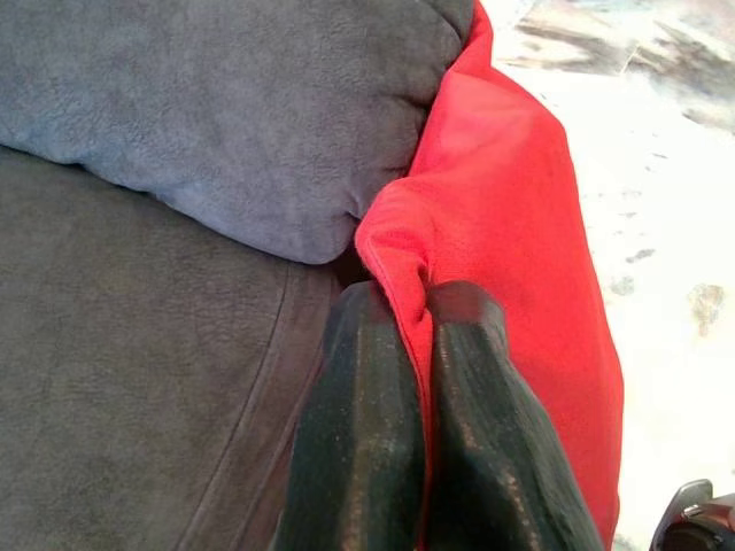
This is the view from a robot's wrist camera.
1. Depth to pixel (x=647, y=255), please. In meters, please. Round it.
Seen from the camera, pixel (x=647, y=255) lies at a depth of 0.82 m.
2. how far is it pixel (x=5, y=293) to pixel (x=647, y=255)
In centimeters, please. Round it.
The real-world distance between pixel (x=5, y=293) and pixel (x=647, y=255) is approximately 90 cm.
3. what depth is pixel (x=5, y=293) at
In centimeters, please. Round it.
The estimated depth of pixel (x=5, y=293) from the camera is 22 cm.
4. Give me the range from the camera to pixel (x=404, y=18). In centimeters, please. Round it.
In camera coordinates, pixel (x=404, y=18) has a depth of 23 cm.
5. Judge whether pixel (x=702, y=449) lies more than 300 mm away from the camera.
yes
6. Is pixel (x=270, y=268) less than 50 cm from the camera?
yes
